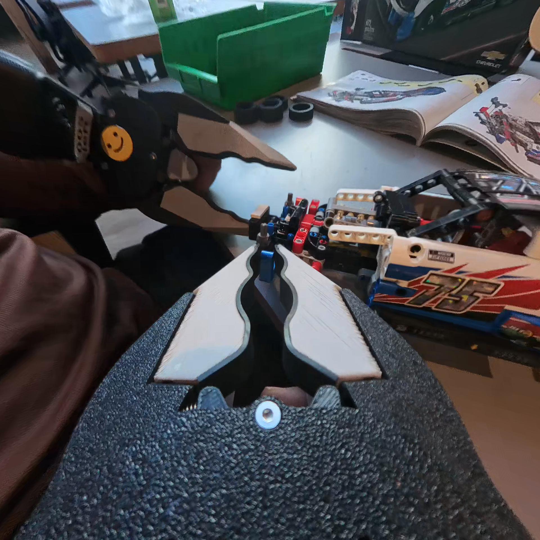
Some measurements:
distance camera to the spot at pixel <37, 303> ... 16 cm
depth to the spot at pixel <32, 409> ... 13 cm
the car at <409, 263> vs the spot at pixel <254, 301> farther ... the spot at pixel <254, 301>
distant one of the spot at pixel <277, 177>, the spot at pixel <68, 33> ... the spot at pixel <68, 33>
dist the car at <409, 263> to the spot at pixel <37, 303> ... 23 cm
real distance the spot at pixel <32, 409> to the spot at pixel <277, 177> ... 30 cm
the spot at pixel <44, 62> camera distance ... 325 cm
